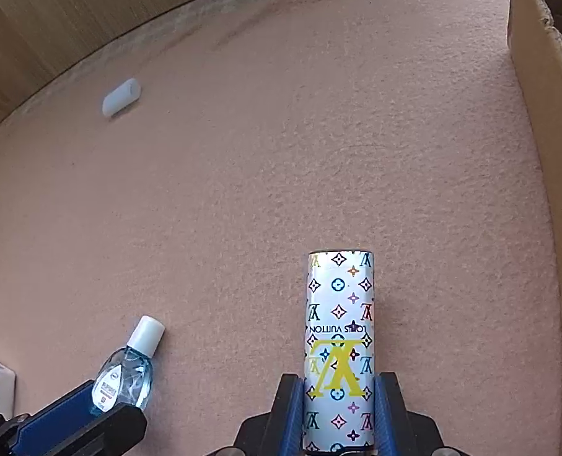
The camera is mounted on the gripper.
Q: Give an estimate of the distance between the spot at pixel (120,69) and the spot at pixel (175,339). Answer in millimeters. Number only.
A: 248
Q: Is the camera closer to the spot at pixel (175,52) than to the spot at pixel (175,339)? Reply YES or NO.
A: NO
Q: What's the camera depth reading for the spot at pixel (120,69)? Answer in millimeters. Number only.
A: 295
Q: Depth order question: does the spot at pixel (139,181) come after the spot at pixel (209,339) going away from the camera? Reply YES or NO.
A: YES
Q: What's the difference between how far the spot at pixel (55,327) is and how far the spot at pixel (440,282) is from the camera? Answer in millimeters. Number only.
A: 76
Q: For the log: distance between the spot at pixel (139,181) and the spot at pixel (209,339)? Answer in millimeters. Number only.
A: 110
